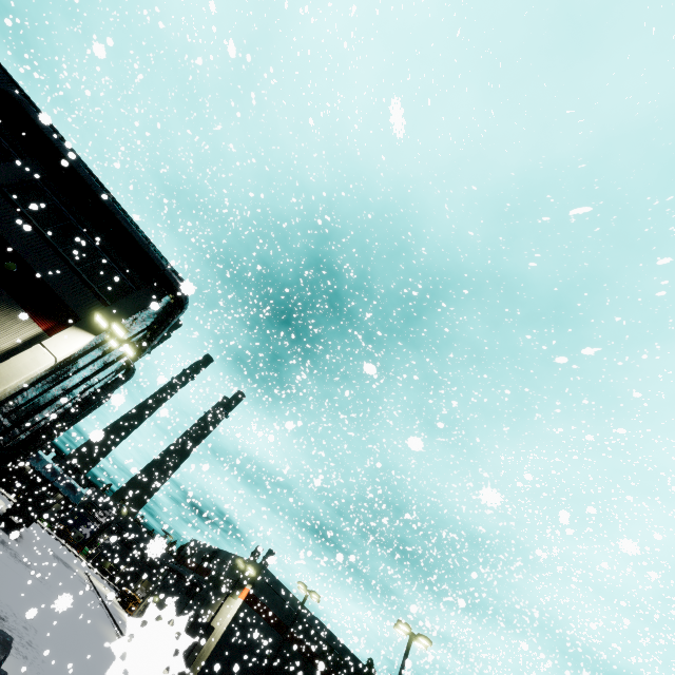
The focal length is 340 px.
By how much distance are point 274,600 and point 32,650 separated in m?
27.4

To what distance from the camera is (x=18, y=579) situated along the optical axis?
72.8 feet

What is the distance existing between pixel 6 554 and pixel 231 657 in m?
21.8

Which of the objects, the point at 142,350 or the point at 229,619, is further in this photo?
the point at 229,619

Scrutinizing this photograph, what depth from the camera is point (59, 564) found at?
4041cm

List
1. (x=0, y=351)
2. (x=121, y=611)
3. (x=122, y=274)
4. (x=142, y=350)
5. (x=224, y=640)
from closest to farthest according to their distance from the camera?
(x=0, y=351) → (x=122, y=274) → (x=142, y=350) → (x=224, y=640) → (x=121, y=611)

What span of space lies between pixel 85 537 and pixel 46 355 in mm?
84210

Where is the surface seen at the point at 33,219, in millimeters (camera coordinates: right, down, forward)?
(-14819, -5727, 16438)

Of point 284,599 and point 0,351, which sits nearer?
point 0,351

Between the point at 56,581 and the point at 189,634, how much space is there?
1459cm

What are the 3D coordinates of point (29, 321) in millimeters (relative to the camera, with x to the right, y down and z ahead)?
(-13918, -738, 15227)

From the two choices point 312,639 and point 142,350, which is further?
point 312,639

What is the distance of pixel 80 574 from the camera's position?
155ft

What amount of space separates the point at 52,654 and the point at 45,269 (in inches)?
714

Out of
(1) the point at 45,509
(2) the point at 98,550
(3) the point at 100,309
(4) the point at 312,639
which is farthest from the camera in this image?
(2) the point at 98,550

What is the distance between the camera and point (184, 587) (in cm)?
4338

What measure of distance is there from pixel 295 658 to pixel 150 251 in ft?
142

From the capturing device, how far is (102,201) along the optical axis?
17531 mm

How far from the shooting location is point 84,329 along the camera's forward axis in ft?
53.6

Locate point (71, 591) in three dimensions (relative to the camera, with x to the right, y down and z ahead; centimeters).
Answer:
(-2527, 2407, 3203)

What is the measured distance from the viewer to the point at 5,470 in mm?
74125

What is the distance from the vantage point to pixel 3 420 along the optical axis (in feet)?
63.2

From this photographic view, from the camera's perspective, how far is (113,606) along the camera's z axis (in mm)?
41031
